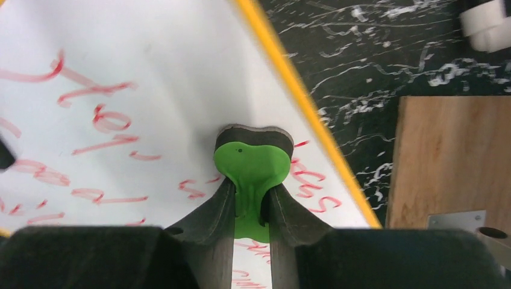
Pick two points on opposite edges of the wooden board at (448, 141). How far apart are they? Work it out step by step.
Actual size ≈ 17.1 cm
Edge pixels: (448, 96), (448, 212)
Apparent size = 212 − 96 = 116 px
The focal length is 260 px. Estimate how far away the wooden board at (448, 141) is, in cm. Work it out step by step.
Distance = focal length × actual size ÷ apparent size = 260 × 17.1 ÷ 116 = 38.3 cm
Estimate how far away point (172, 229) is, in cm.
7.4
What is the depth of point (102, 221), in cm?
19.8
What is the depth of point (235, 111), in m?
0.12
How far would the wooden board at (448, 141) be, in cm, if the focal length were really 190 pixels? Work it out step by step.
Distance = focal length × actual size ÷ apparent size = 190 × 17.1 ÷ 116 = 28.0 cm
